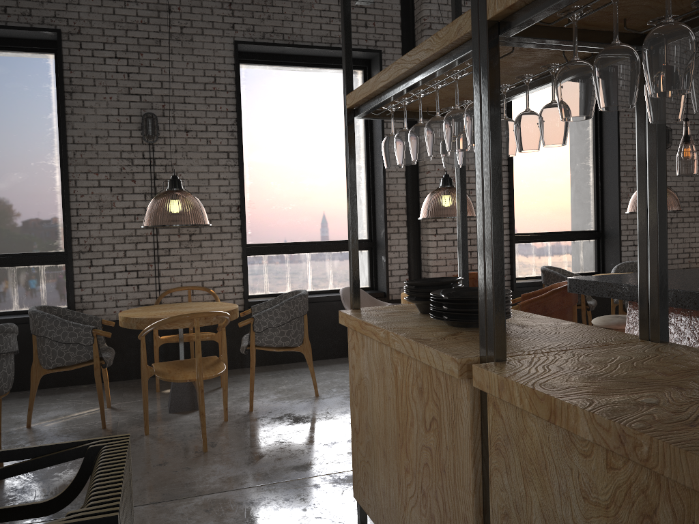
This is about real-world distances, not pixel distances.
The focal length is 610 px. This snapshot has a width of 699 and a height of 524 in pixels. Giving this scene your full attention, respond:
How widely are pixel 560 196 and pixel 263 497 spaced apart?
19.5 ft

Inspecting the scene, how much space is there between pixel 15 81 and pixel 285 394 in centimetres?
397

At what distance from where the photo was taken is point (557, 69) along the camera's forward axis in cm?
204

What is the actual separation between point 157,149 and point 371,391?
4277 millimetres

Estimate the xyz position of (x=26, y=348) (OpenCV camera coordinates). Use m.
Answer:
(-3.00, 0.92, 5.62)

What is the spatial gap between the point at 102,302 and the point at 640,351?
523 centimetres

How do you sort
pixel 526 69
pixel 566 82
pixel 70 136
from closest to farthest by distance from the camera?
pixel 566 82, pixel 526 69, pixel 70 136

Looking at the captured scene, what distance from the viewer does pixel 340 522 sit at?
292 centimetres

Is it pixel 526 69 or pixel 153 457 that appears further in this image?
pixel 153 457

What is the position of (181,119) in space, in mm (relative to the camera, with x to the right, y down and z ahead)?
(-1678, -1303, 6035)

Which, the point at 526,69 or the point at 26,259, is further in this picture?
the point at 26,259

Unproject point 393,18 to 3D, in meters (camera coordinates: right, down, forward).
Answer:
(0.49, -2.57, 6.73)

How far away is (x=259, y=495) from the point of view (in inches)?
128

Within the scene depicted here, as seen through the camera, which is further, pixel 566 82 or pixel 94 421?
pixel 94 421

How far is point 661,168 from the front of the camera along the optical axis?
1.84 meters

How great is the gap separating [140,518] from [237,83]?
434cm

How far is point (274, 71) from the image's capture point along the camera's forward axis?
6620 millimetres

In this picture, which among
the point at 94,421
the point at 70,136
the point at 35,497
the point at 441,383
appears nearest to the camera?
the point at 441,383

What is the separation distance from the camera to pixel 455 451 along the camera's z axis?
184 centimetres

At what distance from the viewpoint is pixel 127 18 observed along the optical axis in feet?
19.2

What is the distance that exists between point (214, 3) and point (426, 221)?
10.3ft

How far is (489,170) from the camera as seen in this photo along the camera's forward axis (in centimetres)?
165

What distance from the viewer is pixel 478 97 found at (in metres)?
1.69
